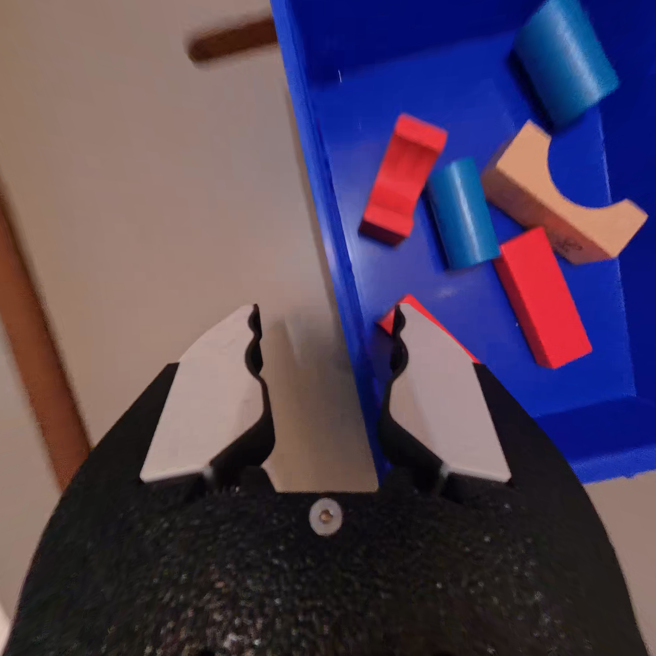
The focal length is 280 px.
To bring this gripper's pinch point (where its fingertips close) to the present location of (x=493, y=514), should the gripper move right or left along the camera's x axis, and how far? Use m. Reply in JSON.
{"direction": "right", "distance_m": 0.032}

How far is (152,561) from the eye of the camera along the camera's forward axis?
0.143 feet

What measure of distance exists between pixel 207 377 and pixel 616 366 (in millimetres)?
274

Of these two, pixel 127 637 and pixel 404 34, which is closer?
pixel 127 637

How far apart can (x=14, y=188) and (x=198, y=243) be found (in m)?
0.135

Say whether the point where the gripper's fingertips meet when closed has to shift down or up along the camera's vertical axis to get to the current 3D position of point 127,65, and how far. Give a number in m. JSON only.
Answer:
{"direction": "up", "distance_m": 0.166}

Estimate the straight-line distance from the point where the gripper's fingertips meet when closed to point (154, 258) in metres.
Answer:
0.144

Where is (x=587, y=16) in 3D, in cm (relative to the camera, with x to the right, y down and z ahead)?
(16.5, -19.8, 17.5)

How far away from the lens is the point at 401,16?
0.507 feet

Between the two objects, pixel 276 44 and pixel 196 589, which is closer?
pixel 196 589

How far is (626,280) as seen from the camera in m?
0.190

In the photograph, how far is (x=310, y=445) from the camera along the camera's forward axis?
214mm

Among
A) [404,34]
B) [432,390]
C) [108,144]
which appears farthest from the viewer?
[108,144]

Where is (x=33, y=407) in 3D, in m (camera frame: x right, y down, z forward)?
(-0.207, 0.056, 0.194)

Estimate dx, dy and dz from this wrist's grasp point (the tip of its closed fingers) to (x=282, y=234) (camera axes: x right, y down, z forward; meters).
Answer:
(-0.032, -0.056, 0.054)

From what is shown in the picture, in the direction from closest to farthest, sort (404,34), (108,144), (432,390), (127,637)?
(127,637)
(432,390)
(404,34)
(108,144)

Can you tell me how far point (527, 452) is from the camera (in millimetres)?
63

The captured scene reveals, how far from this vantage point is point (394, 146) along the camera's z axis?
165mm

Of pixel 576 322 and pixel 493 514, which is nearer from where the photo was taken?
pixel 493 514

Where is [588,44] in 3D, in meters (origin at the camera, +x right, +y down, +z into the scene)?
(0.141, -0.154, 0.149)

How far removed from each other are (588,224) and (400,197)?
0.363ft

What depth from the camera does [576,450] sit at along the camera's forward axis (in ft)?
0.557

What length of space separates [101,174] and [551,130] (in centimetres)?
31.0

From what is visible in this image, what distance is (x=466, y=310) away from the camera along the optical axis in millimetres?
199

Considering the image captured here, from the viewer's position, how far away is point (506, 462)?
6.1 cm

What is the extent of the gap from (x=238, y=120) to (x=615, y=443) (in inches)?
12.54

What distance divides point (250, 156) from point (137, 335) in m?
0.154
